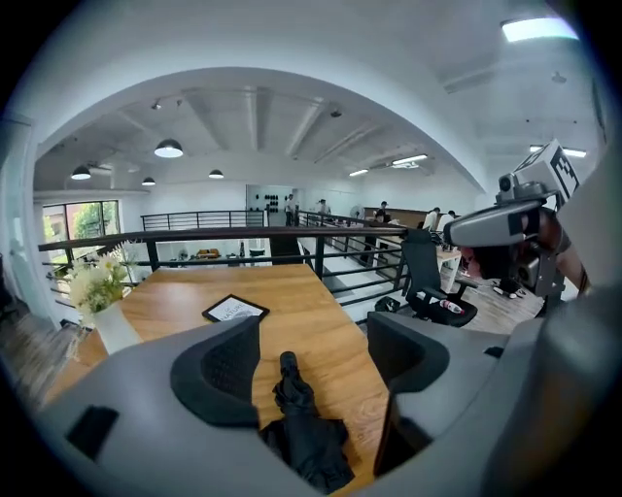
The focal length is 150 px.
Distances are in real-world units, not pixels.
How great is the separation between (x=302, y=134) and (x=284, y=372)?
540.8 cm

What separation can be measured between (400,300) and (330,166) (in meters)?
6.983

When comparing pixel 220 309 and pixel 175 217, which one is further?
pixel 175 217

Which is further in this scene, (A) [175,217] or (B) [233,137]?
(A) [175,217]

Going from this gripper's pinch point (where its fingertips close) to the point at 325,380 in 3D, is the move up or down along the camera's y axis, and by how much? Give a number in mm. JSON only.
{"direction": "down", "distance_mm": 282}

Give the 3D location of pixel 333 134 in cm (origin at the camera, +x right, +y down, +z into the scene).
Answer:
(74.0, -366.0, 410.7)

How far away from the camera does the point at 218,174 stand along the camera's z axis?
450.4 cm

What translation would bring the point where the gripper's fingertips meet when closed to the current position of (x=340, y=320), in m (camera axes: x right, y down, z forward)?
(0.102, 0.228, 0.397)

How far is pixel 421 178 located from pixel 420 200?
0.905 meters

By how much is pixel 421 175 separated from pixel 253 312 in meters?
6.924

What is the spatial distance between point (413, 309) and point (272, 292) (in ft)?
4.754

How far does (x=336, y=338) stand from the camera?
0.426m

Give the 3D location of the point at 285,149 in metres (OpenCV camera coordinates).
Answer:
(-1.135, -4.194, 5.695)

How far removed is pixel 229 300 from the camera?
0.543 metres

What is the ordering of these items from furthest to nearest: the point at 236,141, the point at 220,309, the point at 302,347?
1. the point at 236,141
2. the point at 220,309
3. the point at 302,347

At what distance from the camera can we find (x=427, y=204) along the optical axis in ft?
15.532

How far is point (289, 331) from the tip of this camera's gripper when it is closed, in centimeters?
41.5

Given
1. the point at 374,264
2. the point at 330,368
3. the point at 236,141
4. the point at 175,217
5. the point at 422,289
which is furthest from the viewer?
the point at 175,217

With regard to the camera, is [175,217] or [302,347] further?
[175,217]

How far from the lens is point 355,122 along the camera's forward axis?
3.306m

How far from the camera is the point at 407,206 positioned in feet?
18.176

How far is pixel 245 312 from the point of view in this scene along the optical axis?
1.622 feet

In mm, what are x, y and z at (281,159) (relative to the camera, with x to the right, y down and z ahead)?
(-1370, -3955, 6095)

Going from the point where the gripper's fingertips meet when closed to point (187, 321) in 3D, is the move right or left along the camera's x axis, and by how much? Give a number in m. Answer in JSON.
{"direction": "left", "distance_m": 0.452}

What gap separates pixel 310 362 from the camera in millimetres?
338

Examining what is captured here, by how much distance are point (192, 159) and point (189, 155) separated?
0.780ft

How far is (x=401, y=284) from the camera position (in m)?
1.871
